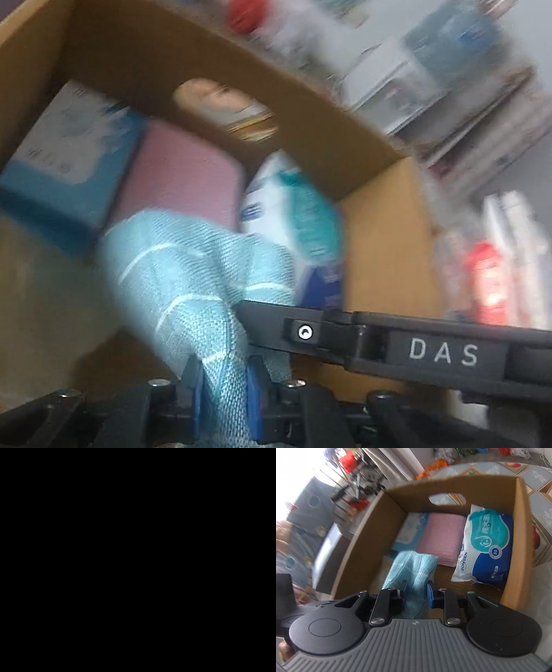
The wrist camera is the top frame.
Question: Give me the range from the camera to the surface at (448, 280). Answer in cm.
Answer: Roughly 54.4 cm.

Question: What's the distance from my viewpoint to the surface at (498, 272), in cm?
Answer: Its depth is about 55.9 cm.

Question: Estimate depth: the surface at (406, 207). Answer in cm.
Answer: 30.0 cm from the camera.

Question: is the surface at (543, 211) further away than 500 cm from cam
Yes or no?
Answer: No

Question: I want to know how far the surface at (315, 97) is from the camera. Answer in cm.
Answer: About 29.2 cm from the camera.

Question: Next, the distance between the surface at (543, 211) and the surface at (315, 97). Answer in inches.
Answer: Just about 106.4 in.

